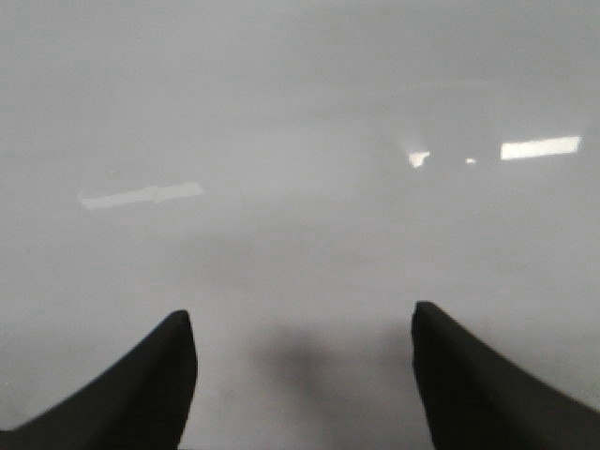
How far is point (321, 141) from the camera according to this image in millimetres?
163

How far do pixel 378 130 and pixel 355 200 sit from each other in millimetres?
25

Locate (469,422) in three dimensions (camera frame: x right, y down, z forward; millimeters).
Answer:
(30, 38, 85)

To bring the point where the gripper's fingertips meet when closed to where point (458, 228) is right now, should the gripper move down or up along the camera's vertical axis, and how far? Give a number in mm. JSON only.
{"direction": "up", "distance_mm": 27}

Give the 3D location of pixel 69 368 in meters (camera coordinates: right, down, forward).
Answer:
(-0.116, 0.076, 0.231)

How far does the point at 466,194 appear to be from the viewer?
5.95 inches

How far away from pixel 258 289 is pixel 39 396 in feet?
0.488

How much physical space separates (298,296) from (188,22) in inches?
4.37

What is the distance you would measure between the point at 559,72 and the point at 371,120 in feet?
0.185

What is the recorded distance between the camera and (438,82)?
0.483 feet

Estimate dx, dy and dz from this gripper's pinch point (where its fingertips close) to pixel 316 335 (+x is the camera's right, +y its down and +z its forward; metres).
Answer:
(0.004, 0.015, 0.063)

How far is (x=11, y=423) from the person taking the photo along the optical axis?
254 millimetres

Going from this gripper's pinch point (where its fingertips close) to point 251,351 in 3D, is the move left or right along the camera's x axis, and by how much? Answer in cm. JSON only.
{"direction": "left", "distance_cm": 2.2}

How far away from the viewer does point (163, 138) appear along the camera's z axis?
184 mm

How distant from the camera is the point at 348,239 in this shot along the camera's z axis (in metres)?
0.167

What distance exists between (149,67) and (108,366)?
0.464ft

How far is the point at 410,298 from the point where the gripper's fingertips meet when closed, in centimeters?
6.0

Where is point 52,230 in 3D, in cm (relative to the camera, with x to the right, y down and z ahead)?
(-11.6, 0.7, 21.4)

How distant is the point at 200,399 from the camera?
0.207m

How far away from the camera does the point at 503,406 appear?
72 mm

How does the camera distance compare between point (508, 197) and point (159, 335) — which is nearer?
point (159, 335)

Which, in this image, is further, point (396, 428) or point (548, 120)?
point (396, 428)

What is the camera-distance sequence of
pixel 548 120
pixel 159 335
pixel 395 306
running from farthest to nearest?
1. pixel 395 306
2. pixel 548 120
3. pixel 159 335

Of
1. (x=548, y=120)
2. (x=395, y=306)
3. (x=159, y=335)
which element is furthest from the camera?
(x=395, y=306)

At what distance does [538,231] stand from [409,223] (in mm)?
40

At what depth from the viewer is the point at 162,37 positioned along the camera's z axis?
6.89 inches

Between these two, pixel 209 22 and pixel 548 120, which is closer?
pixel 548 120
